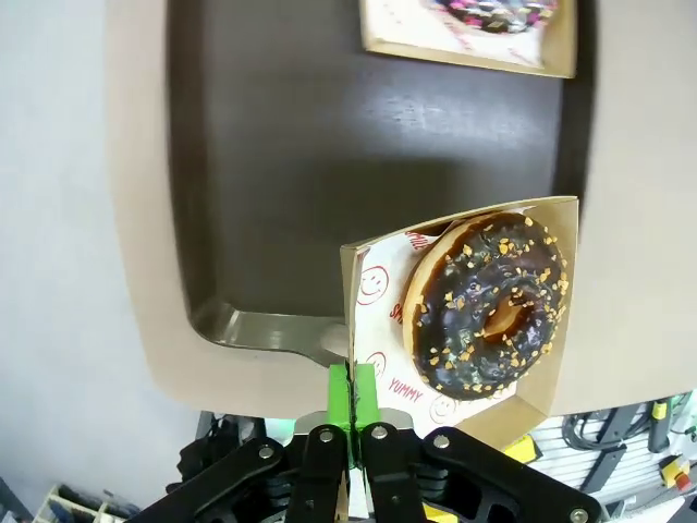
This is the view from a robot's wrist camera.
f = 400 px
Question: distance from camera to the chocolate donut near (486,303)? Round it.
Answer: I'd say 0.15m.

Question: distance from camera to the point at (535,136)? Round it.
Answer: I'd say 0.25m.

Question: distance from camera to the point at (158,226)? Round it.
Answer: I'd say 0.28m.

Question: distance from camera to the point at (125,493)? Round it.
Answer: I'd say 1.87m.

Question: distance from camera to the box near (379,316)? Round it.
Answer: I'd say 0.16m.

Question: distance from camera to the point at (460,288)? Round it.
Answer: I'd say 0.14m.

